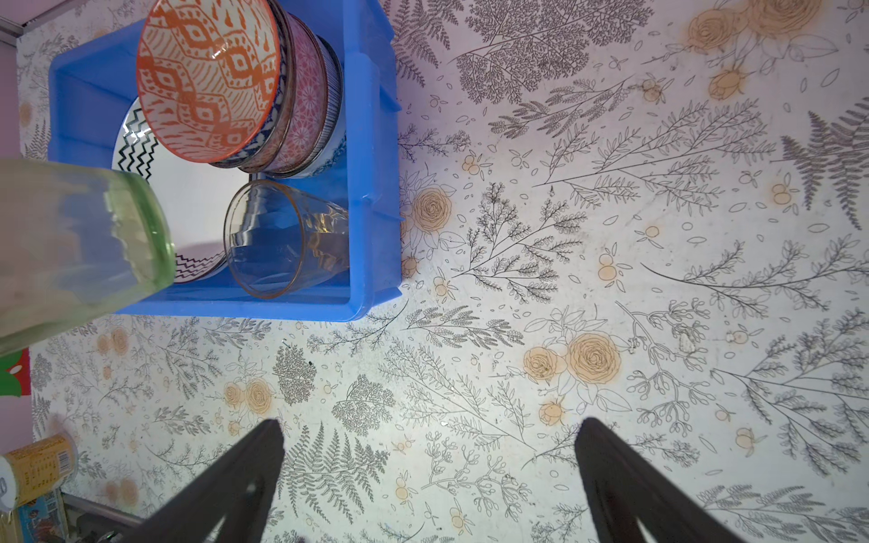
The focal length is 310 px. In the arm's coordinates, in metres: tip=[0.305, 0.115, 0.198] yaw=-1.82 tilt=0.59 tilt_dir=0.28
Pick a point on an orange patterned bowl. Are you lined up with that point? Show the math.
Orange patterned bowl: at (209, 50)
Going straight down, the gripper lands at: (494, 332)
Error right in the picture: about -0.205 m
Error up in the picture: about 0.213 m
Picture right, in the arm's axes = (cos(yaw), sin(yaw)) = (cos(-1.82), sin(-1.82)) = (-0.247, -0.969)
Picture up, in the arm's axes = (-sin(yaw), cos(yaw)) = (0.969, -0.247)
Move = error right * picture right + error up * picture up = -0.205 * (-0.247, -0.969) + 0.213 * (0.969, -0.247) = (0.257, 0.146) m
Target = tip + move = (0.305, 0.115) + (0.257, 0.146) = (0.562, 0.261) m
Distance to move = sqrt(0.257^2 + 0.146^2) = 0.296 m
Lined up (within 0.02 m)? 0.296 >= 0.02, so no
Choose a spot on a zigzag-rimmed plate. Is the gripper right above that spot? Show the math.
Zigzag-rimmed plate: at (194, 189)
Going straight down, the gripper lands at: (494, 332)
Error right in the picture: about -0.341 m
Error up in the picture: about 0.142 m
Picture right, in the arm's axes = (cos(yaw), sin(yaw)) = (cos(-1.82), sin(-1.82)) = (-0.247, -0.969)
Picture up, in the arm's axes = (-sin(yaw), cos(yaw)) = (0.969, -0.247)
Move = error right * picture right + error up * picture up = -0.341 * (-0.247, -0.969) + 0.142 * (0.969, -0.247) = (0.222, 0.295) m
Target = tip + move = (0.305, 0.115) + (0.222, 0.295) = (0.527, 0.410) m
Distance to move = sqrt(0.222^2 + 0.295^2) = 0.369 m
Lined up (within 0.02 m)? 0.369 >= 0.02, so no
